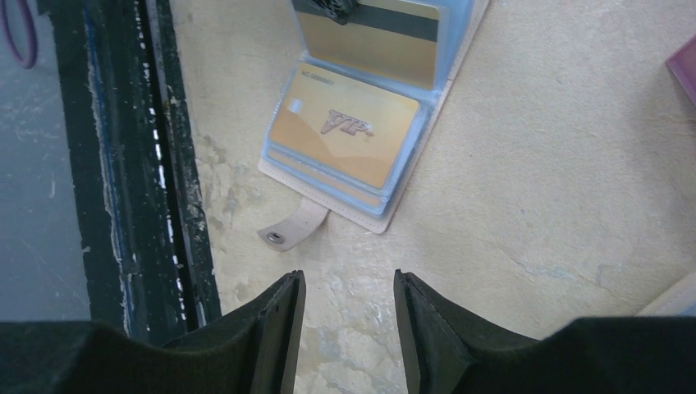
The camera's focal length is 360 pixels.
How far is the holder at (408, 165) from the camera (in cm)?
23.4
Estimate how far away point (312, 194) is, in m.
0.245
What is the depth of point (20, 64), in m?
0.365
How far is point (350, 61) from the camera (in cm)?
21.7
